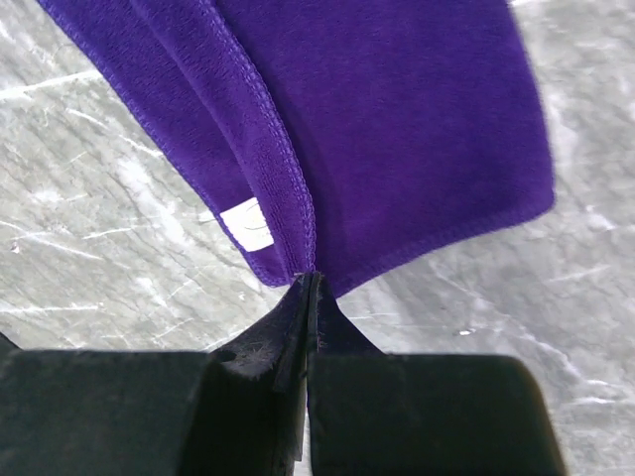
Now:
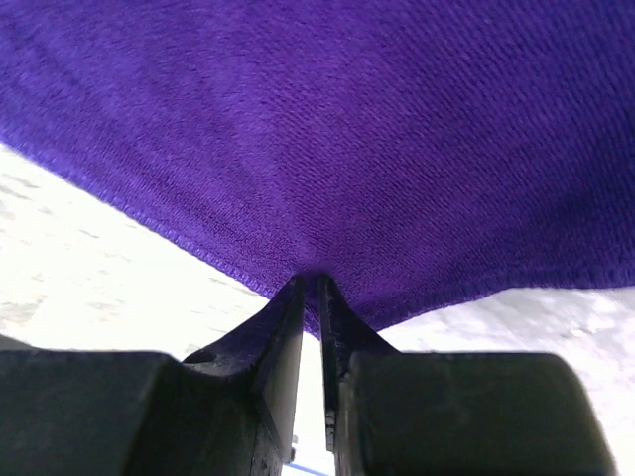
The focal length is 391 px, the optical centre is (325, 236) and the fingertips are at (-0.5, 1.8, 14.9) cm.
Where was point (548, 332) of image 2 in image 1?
[443, 329]
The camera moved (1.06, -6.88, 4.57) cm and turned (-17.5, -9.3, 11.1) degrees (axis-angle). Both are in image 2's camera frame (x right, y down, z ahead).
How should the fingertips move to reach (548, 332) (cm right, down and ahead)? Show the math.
Match in image 1: (443, 329)
Lens distortion: small
Without the rotation = (443, 329) rotated by (17.5, 9.3, -11.1) degrees = (519, 178)
Shift in y = 178 - 332 = -154 px
Pixels from centre = 178 - 236 = -58 px
Depth = (focal length × move down - pixels from centre × move ahead) / shift = (391 × (-6.88) - (-58) × 4.57) / (-154) = (-2690.08 - (-265.06)) / (-154) = -2425.02 / (-154) = 15.7 cm
Right of the camera ≈ 9.1 cm
Down from the camera ≈ 3.9 cm
From the fingertips = (right, down, depth) - fingertips = (9.1, 3.9, 15.7) - (-0.5, 1.8, 14.9) = (9.6, 2.1, 0.8) cm
Would closing now pinch that exact spot? no
